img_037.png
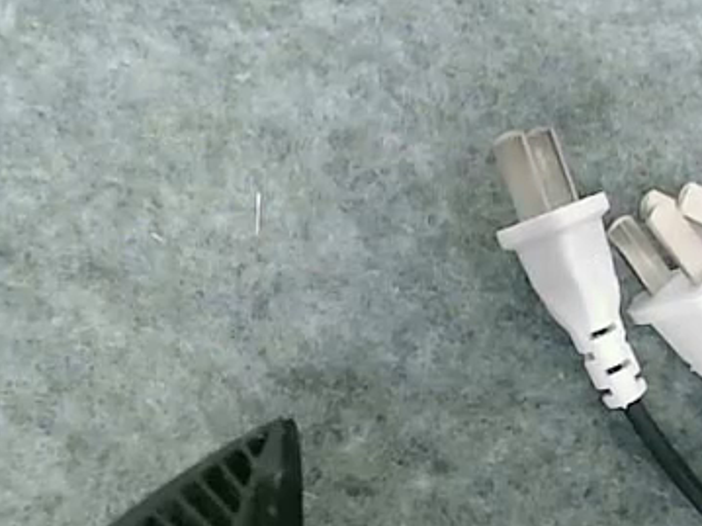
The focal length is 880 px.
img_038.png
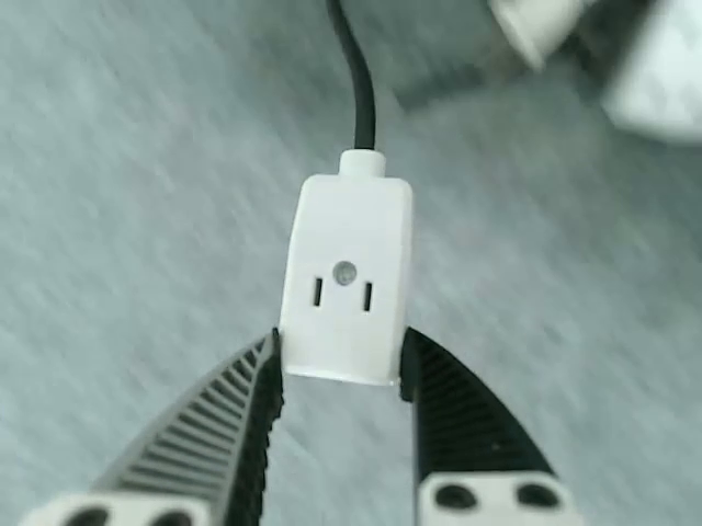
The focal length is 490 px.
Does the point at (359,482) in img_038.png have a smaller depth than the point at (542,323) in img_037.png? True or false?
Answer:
false
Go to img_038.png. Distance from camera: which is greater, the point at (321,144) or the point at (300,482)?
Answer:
the point at (300,482)
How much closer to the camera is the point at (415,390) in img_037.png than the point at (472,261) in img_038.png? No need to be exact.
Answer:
6 centimetres
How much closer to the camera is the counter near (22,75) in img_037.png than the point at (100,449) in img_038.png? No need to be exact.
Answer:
15 centimetres
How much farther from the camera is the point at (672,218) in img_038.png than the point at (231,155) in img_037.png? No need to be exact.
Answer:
3 centimetres
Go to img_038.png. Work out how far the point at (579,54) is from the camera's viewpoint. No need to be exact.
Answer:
19 centimetres
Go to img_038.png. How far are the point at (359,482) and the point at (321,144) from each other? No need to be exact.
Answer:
18 centimetres
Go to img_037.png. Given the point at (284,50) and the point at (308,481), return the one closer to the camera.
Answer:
the point at (308,481)
